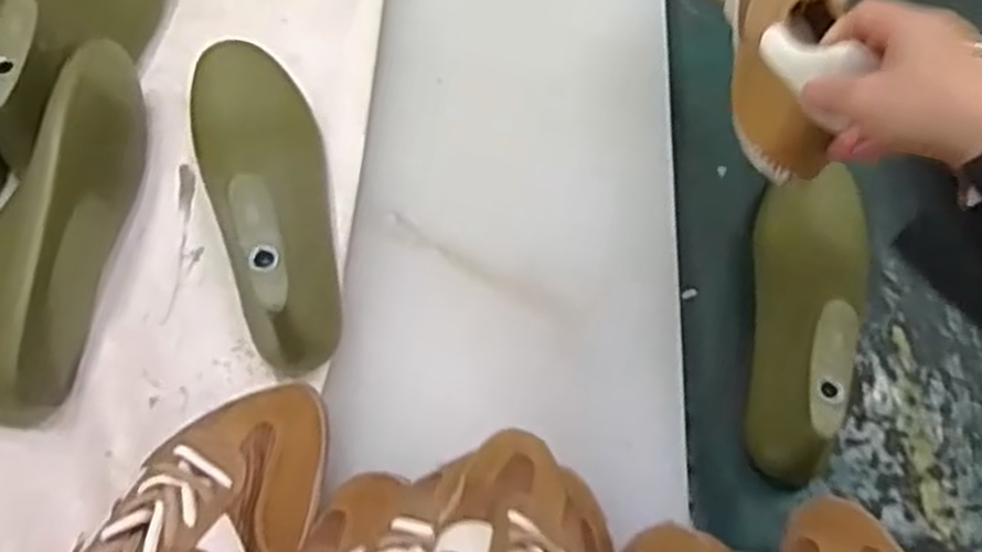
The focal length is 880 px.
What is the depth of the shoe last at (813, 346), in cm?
57.9
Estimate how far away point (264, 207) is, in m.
0.525
